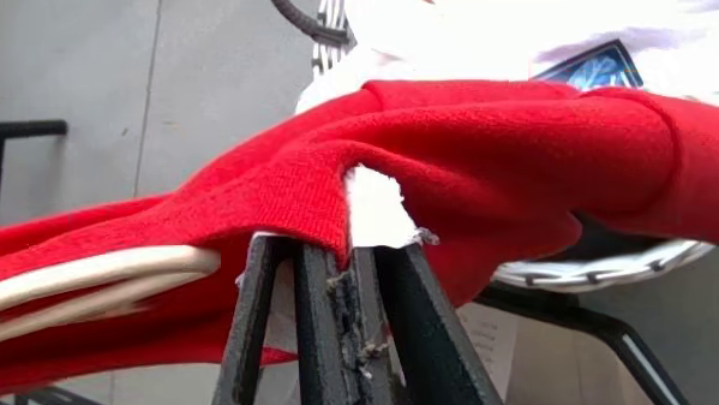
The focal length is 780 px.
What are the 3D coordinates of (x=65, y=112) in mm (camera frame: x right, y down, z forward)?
(-523, -161, 1322)

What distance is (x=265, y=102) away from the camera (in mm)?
1076

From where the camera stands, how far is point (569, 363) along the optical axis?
0.672 metres

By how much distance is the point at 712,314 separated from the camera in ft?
2.795

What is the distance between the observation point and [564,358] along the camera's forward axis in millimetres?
673

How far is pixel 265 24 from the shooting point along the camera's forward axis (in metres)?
1.068

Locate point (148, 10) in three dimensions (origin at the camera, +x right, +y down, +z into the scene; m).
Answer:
(-0.336, -0.304, 1.196)

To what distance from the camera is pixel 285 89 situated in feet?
3.464

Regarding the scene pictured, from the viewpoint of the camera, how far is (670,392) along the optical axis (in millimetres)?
672

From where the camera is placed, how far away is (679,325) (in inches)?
34.16

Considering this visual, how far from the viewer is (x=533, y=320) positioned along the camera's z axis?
2.227ft

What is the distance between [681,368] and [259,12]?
68.1cm

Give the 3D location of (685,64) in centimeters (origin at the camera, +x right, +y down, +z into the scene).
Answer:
(19.6, -8.4, 50.3)

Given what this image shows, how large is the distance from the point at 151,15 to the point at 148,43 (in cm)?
4.5
